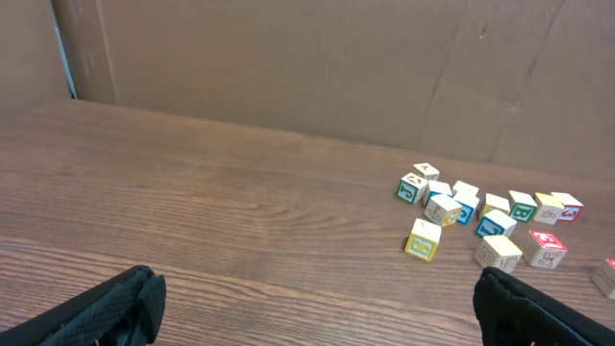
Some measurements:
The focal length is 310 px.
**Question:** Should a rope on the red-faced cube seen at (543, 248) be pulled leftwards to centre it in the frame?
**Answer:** Yes

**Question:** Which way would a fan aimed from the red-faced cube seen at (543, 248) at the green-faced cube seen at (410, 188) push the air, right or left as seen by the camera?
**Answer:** Left

